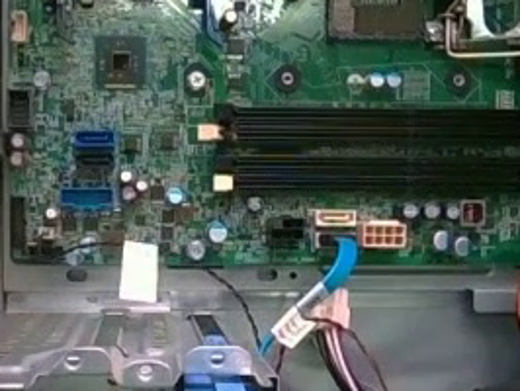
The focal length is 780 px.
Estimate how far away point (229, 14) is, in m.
0.322
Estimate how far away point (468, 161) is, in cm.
33.2
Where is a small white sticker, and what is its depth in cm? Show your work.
Pixel: (137, 282)
Edge pixels: (138, 243), (138, 302)
Apparent span = 302 - 243 = 59 px
Real span: about 2.3 cm
Distance = focal length * real span / apparent span = 780 * 2.3 / 59 = 30.4 cm
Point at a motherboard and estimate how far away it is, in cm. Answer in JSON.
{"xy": [237, 88], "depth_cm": 33.3}
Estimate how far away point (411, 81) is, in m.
0.336
